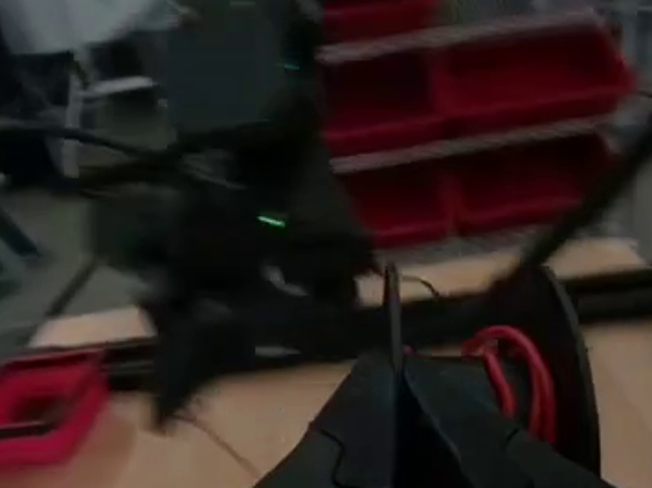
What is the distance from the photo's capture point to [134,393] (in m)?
0.60

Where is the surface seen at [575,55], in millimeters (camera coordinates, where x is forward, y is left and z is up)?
(1869, -786, 590)

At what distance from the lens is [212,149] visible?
29.3cm

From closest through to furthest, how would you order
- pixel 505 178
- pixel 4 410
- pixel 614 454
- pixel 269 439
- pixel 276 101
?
pixel 276 101
pixel 614 454
pixel 269 439
pixel 4 410
pixel 505 178

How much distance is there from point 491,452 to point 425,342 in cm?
53.1

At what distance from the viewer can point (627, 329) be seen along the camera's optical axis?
0.56 m

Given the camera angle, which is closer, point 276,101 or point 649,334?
point 276,101

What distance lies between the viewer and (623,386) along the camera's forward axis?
1.595 ft

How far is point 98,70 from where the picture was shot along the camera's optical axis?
428.9 centimetres

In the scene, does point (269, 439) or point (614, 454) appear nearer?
point (614, 454)

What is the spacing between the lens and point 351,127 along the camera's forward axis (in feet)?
5.99

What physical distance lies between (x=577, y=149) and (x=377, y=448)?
2.07 metres

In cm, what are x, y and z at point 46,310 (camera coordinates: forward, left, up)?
(259.5, 120.5, -29.3)

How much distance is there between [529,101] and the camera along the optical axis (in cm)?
178.3

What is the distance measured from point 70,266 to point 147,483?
2742mm

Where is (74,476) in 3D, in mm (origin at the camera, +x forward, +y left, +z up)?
(503, 215, -199)

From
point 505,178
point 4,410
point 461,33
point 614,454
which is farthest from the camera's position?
point 505,178

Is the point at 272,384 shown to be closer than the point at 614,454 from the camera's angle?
No

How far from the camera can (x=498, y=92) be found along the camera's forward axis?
72.67 inches

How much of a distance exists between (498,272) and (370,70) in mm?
1309

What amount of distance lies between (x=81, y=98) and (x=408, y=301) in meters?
4.25

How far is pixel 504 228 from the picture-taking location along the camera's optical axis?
1841mm

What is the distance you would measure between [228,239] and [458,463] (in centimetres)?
26.1
